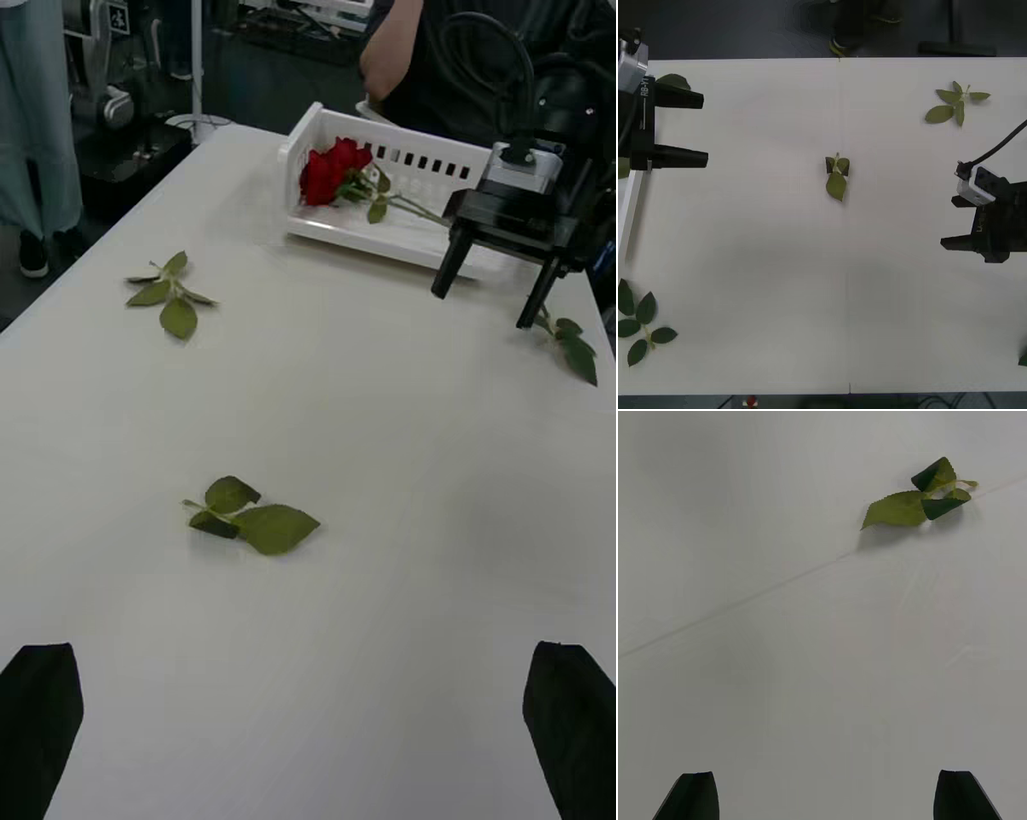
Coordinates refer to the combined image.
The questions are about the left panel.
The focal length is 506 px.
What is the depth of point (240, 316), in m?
0.617
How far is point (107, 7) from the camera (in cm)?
182.0
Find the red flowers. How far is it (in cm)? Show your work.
Position in the image: (332, 170)
Edges: (302, 197), (355, 142)
Apparent size = √((355 − 302)² + (197 − 142)²) = 76 px
Real size ≈ 13.1 cm
Distance = focal length × real size / apparent size = 506 × 13.1 / 76 = 87.2 cm
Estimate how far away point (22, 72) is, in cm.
144.6
